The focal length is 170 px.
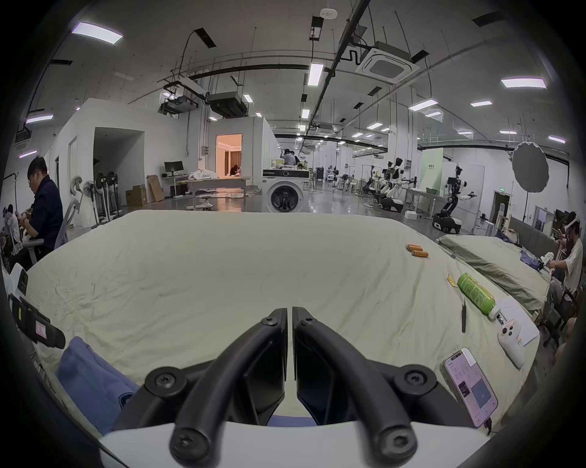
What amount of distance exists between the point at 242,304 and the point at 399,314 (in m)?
0.33

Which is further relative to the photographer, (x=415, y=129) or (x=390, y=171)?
(x=415, y=129)

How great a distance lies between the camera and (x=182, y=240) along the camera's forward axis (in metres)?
0.60

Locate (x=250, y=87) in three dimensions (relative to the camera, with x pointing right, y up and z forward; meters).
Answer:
(-2.008, 6.895, 6.066)

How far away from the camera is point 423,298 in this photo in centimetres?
33.6

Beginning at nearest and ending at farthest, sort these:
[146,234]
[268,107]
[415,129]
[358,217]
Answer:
1. [146,234]
2. [358,217]
3. [415,129]
4. [268,107]

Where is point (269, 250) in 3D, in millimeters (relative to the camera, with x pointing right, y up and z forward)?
(-77, -54, 566)

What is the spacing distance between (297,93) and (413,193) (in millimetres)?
6931

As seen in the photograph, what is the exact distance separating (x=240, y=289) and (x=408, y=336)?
36.8 centimetres

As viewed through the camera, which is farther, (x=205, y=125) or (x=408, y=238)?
(x=205, y=125)

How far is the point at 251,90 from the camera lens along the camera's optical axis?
6.27 metres

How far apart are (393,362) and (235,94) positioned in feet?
21.79

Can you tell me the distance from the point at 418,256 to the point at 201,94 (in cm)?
719.7

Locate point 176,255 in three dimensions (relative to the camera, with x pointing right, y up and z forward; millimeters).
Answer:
(-382, -70, 484)

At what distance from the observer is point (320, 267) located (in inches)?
19.10

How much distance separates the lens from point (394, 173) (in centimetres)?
415.4

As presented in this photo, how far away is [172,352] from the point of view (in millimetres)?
194

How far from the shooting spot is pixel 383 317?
0.973ft

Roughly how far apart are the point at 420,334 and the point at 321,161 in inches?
320.41

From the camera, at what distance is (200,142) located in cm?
553.0

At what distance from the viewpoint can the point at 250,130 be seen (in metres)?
6.02

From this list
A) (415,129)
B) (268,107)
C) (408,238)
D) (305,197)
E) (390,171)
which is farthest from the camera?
(268,107)
